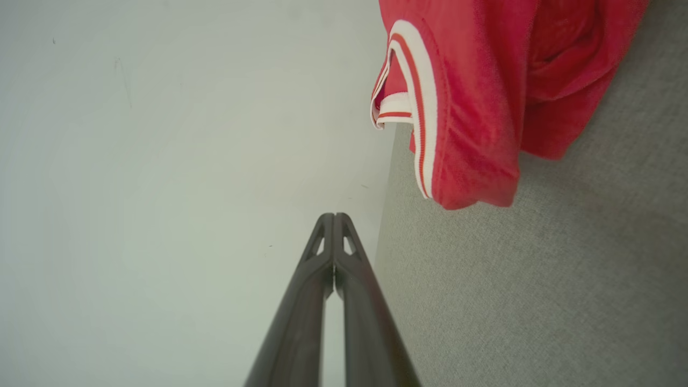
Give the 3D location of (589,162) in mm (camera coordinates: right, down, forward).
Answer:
(110, -13, 114)

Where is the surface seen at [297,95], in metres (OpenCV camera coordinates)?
(-0.091, -0.197, 0.535)

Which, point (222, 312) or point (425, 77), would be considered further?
point (222, 312)

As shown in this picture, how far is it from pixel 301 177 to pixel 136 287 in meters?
0.544

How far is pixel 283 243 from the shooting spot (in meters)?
0.657

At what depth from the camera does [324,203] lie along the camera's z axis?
25.82 inches

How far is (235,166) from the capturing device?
0.581m

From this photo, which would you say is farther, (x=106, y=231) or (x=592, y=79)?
(x=106, y=231)

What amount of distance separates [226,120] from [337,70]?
0.246m

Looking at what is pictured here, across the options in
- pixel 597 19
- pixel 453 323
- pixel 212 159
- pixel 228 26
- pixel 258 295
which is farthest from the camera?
pixel 258 295

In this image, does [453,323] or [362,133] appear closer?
[453,323]

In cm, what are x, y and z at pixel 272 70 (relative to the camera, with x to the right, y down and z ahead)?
(-13.5, -23.7, 50.9)

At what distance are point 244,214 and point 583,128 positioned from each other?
615 mm

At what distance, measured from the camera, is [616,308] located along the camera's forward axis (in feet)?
0.344

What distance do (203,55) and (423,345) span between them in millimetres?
574

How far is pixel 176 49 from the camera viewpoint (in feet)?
1.539

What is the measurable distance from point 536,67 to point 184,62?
56.2 centimetres

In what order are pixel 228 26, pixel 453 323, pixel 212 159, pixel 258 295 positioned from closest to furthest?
pixel 453 323 < pixel 228 26 < pixel 212 159 < pixel 258 295

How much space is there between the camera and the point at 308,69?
1.689 ft

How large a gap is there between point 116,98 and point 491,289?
2.173 ft

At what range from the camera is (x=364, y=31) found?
1.608 feet

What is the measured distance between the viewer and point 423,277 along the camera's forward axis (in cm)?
27.2

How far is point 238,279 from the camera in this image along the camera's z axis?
67.9 cm
